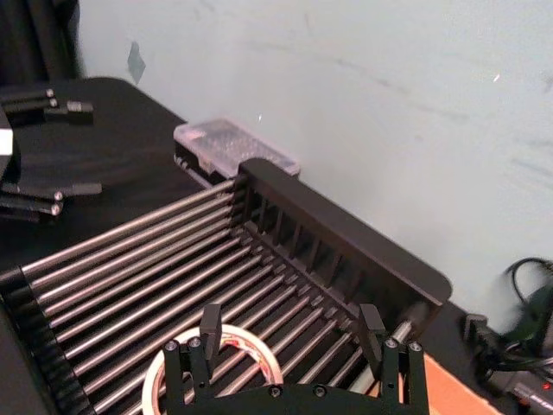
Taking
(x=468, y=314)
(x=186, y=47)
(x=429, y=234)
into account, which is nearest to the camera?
(x=468, y=314)

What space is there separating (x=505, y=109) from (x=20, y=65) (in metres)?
0.921

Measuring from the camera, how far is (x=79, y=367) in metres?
0.235

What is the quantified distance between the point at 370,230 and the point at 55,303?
0.249 meters

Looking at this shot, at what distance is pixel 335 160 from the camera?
38.8 cm

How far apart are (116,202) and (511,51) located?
0.401 meters

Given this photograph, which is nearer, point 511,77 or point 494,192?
point 511,77

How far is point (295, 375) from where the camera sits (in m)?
0.262

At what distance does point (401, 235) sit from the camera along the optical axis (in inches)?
14.22

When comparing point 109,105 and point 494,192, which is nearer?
point 494,192

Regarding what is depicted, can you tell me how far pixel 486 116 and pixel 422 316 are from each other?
16.3 cm

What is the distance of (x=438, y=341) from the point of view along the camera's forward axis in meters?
0.310

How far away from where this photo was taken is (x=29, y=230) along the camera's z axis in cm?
34.6

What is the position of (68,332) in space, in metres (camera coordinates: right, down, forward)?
(-0.157, 0.089, 0.251)

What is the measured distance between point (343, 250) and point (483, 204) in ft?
0.427

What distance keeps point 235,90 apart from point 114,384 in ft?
1.233

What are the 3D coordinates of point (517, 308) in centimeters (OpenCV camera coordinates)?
(21.3, 8.6, 30.2)

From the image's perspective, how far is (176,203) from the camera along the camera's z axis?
0.289 metres

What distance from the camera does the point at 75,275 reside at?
0.837 feet

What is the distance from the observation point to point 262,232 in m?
0.357

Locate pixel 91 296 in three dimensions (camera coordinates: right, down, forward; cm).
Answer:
(-15.4, 6.9, 27.7)

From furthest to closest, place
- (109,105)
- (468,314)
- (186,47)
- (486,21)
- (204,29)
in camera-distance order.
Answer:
(109,105)
(186,47)
(204,29)
(468,314)
(486,21)

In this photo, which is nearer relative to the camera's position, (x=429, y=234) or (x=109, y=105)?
(x=429, y=234)
